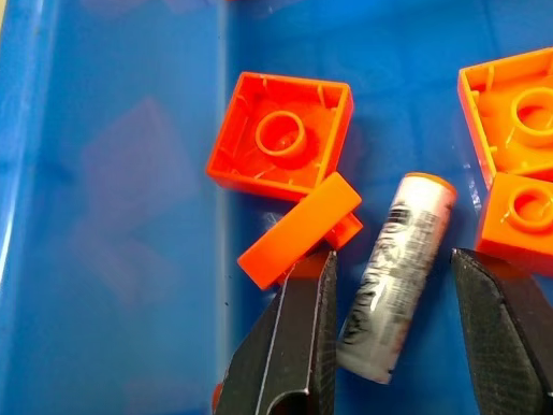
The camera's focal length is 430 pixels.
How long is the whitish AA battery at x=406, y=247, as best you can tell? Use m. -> It comes to about 0.050m.
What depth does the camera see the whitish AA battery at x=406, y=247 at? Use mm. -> Close to 100mm.
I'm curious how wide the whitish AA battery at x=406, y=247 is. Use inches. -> Somewhere near 0.6in.
